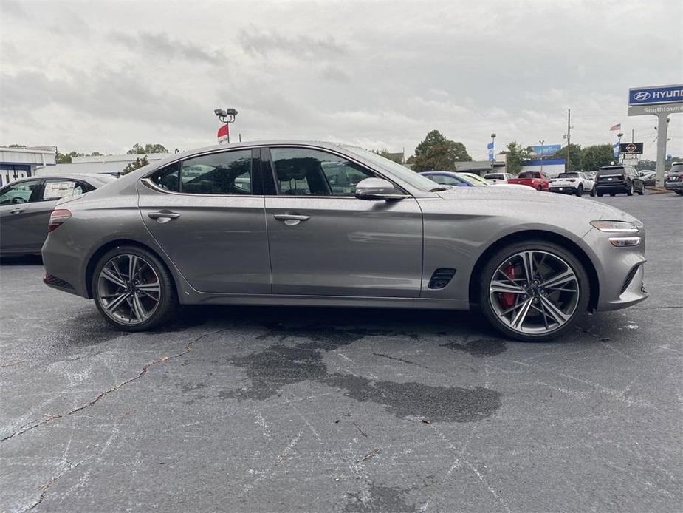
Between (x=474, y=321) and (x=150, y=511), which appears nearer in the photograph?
(x=150, y=511)

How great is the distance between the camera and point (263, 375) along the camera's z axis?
3586mm

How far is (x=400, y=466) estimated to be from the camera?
2461 mm

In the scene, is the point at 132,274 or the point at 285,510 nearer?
the point at 285,510

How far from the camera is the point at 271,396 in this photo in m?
3.23

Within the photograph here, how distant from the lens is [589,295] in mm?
4008

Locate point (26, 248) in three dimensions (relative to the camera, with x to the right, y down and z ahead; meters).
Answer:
(-5.26, -0.13, 8.76)

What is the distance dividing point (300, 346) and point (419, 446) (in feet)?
5.59

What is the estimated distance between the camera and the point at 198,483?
7.79 feet

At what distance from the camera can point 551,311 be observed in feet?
13.2

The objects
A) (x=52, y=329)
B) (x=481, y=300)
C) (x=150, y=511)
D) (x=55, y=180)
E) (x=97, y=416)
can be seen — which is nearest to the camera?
(x=150, y=511)

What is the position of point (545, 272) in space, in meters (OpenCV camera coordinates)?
(1.58, 0.12, 4.07)

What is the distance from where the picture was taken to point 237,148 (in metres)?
4.50

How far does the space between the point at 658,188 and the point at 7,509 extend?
4156 cm

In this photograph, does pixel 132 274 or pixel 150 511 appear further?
pixel 132 274

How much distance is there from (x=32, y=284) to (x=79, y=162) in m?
71.8

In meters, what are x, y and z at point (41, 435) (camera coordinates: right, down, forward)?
(-1.62, 0.97, 2.84)

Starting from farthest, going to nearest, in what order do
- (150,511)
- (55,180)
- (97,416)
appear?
(55,180)
(97,416)
(150,511)

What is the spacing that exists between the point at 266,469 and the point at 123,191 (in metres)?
3.13

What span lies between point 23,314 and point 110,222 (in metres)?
1.90

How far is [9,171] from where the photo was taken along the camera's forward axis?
42094 millimetres

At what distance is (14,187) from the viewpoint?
877 centimetres

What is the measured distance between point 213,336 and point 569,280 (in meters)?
2.92
